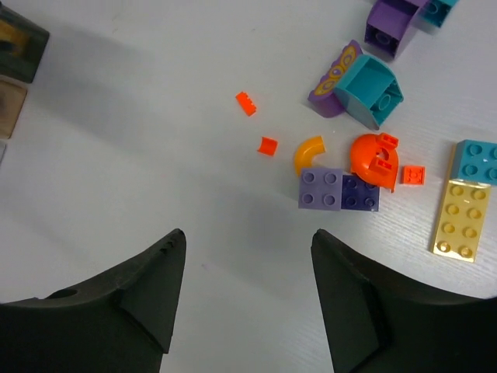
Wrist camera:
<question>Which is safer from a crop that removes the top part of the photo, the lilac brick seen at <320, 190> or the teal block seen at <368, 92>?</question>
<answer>The lilac brick.</answer>
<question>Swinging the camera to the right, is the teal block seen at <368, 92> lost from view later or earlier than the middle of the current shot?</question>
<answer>Later.</answer>
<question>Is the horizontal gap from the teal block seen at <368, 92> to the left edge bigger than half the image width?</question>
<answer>Yes.</answer>
